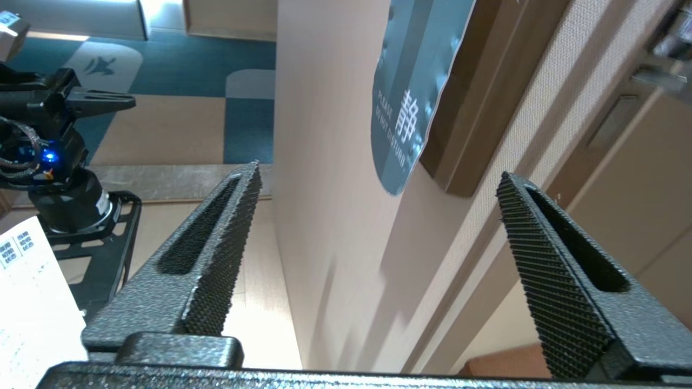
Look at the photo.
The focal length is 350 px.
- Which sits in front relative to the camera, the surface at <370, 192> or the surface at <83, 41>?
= surface at <370, 192>
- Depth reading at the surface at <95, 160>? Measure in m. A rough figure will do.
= 1.5
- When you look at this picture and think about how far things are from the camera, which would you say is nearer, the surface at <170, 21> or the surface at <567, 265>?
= surface at <567, 265>
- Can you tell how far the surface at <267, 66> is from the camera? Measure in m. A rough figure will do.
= 2.5
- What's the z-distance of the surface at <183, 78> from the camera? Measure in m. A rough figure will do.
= 2.2
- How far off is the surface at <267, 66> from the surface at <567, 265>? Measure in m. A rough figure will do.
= 2.7
